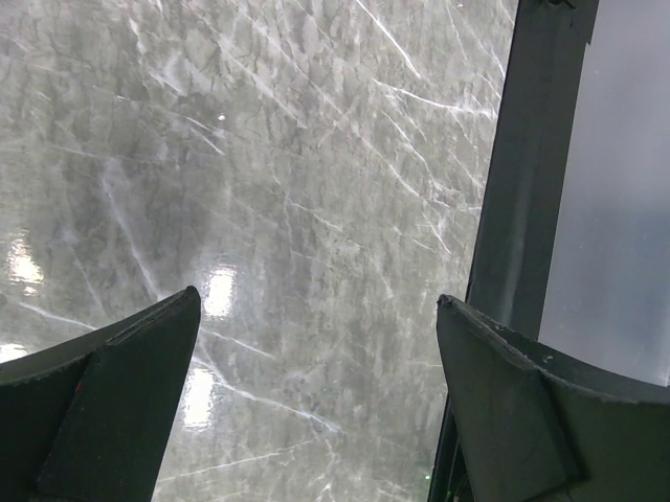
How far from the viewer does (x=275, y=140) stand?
278 millimetres

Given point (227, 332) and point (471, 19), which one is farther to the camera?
point (471, 19)

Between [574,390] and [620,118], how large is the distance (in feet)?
1.89

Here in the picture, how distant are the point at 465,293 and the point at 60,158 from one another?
13.09 inches

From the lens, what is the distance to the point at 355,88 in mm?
308

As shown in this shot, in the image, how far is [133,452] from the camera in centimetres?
10.2

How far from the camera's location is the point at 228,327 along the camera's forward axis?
27.1 cm

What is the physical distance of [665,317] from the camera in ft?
2.03

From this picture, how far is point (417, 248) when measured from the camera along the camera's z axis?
35.1cm

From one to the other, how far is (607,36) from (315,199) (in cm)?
43.7

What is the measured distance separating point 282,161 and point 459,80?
0.19 meters

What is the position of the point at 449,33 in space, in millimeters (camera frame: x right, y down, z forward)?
(101, -191, 352)

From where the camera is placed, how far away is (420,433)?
371 millimetres

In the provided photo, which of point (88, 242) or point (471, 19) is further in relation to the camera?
point (471, 19)

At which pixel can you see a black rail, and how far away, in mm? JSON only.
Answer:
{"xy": [523, 157], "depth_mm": 413}

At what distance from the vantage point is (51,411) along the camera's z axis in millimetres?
73

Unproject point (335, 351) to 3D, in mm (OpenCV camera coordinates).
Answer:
(2, 76, 316)

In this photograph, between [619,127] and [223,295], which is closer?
[223,295]
